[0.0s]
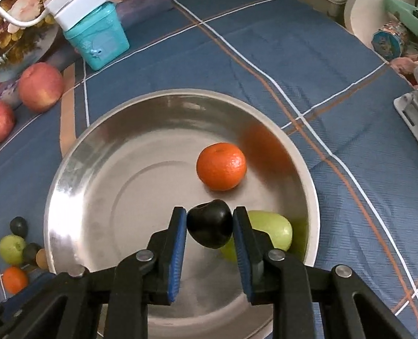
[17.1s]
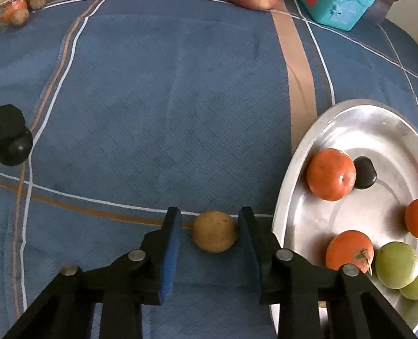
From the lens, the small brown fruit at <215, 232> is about 12.0 cm away.
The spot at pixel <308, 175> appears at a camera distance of 14.1 cm.
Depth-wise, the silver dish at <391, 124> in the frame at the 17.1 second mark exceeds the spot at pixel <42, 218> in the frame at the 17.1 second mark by 3.2 cm.
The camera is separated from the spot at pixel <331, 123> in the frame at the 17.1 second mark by 13.7 cm.
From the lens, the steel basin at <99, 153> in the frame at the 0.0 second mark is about 21.1 cm away.
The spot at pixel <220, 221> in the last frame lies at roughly 12.2 cm from the camera.
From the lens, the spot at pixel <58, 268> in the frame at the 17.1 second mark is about 11.7 cm away.
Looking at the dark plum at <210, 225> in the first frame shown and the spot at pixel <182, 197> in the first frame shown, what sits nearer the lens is the dark plum at <210, 225> in the first frame shown.
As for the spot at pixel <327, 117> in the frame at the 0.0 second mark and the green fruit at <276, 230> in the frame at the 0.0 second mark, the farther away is the spot at pixel <327, 117> in the frame at the 0.0 second mark.
